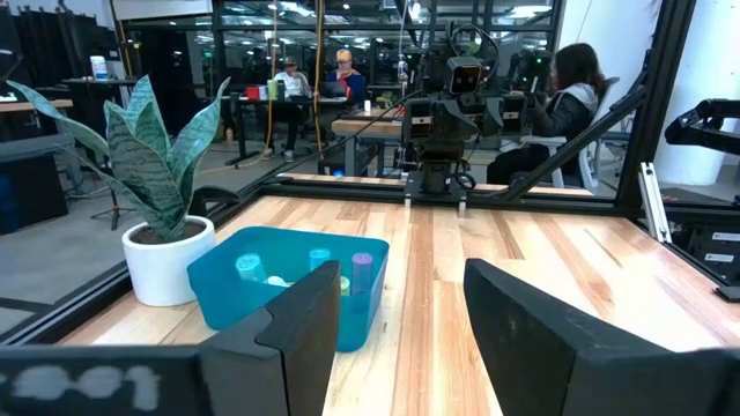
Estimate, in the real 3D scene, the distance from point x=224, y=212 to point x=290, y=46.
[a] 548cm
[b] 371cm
b
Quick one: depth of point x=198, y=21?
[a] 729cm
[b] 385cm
b
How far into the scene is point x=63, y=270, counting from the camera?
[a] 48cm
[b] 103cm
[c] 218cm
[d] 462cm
c
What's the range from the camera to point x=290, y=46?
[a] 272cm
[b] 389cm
b
